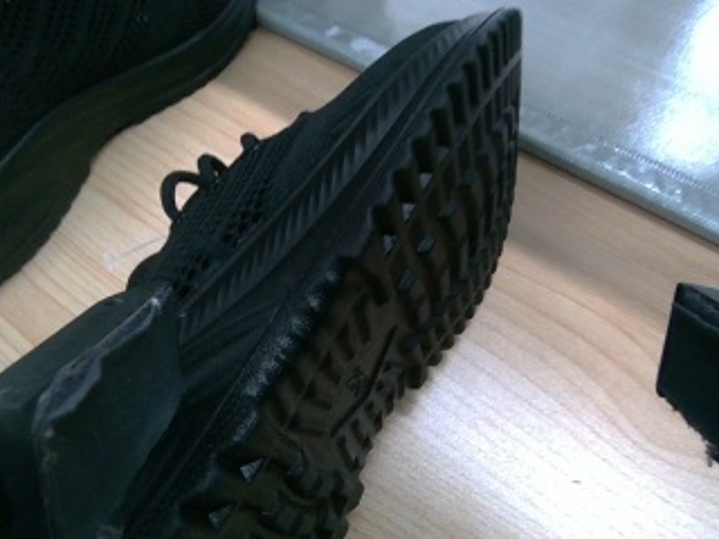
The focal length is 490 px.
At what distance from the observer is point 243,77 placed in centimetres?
28.5

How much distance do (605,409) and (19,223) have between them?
250 mm

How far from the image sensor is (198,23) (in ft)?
0.861

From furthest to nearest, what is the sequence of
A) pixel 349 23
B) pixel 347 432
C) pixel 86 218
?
pixel 349 23
pixel 86 218
pixel 347 432

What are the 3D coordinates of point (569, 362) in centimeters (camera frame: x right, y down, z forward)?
(8.4, 3.7, 19.2)

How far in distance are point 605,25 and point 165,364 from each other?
0.338m

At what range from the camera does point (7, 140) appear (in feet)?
0.650

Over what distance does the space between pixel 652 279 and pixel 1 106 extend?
0.909ft

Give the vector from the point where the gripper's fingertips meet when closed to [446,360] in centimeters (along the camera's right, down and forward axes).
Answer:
(2.2, 3.0, 8.2)

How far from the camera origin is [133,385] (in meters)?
0.070

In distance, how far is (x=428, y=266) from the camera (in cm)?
13.8

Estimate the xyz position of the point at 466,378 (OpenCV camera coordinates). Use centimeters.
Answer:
(4.2, 4.3, 18.9)

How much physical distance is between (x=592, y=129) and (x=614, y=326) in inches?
4.56

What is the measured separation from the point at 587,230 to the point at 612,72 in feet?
0.391

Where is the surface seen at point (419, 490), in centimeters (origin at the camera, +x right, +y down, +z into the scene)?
(2.1, 7.7, 16.9)

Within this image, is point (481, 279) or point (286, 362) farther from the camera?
point (481, 279)

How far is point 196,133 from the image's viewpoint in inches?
10.29

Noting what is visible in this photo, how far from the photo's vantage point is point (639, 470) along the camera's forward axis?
6.72 inches

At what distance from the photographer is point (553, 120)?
0.260m

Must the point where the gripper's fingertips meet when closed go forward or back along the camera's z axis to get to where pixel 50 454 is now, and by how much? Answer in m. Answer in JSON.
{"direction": "back", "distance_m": 0.058}

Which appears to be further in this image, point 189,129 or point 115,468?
point 189,129

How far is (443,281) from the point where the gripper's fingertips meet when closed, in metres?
0.043

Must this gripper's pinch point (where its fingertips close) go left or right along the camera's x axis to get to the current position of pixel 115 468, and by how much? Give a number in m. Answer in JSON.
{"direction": "left", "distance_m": 0.045}

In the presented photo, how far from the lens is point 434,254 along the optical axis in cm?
13.5

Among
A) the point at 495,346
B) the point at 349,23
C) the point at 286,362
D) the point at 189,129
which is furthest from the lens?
the point at 349,23
